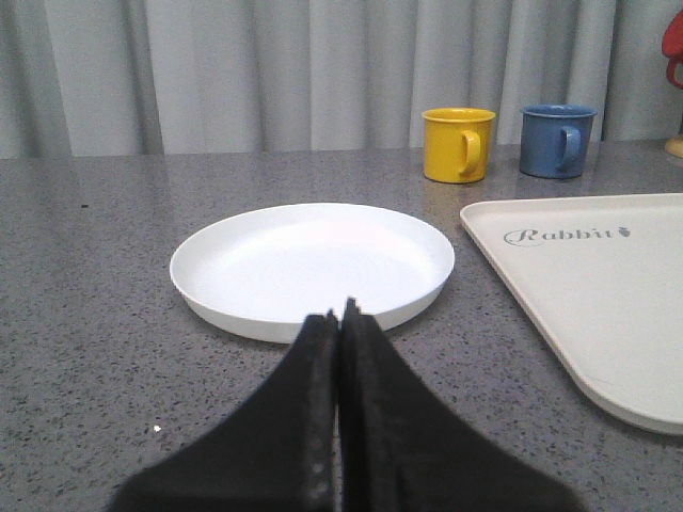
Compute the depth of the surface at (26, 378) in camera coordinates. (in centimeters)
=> ~26cm.
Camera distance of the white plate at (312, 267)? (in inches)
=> ~15in.
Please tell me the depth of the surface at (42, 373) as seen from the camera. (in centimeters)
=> ~27cm.
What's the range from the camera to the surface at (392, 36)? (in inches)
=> ~27in.
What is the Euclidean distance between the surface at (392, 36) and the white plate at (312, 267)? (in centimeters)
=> ~43cm.
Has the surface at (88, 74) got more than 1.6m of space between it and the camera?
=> No.
